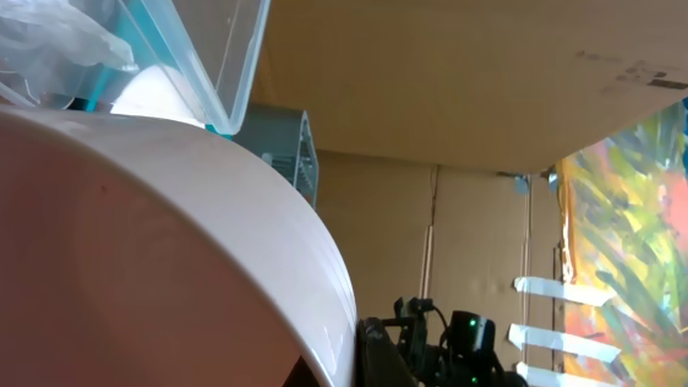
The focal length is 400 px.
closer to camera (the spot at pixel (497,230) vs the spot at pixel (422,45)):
spot at pixel (422,45)
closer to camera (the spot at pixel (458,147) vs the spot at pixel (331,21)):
spot at pixel (331,21)
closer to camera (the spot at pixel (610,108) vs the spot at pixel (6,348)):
spot at pixel (6,348)
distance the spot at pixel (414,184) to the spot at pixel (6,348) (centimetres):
115.3
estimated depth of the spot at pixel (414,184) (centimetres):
121.9
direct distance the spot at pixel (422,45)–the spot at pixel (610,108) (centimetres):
43.1
